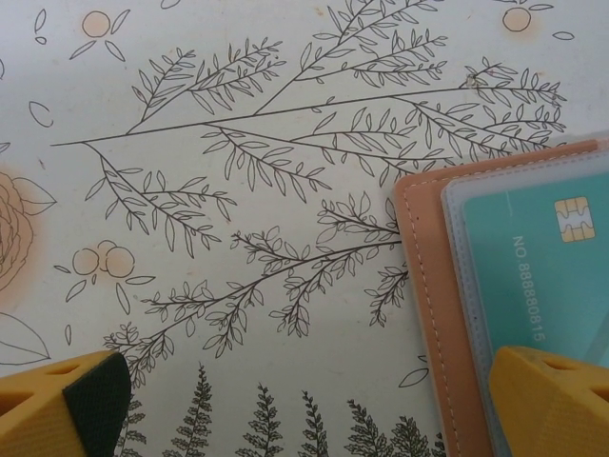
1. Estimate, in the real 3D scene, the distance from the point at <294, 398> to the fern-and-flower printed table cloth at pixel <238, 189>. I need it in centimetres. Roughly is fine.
Around 6 centimetres.
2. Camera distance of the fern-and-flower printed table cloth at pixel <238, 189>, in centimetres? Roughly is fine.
I'd say 11 centimetres.
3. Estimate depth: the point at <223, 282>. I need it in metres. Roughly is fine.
The camera is 0.11 metres from the point at <223, 282>.
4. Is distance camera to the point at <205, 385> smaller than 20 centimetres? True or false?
True.
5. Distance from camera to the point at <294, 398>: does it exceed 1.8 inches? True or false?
True.
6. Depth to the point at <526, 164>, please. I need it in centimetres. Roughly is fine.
That's 11 centimetres.
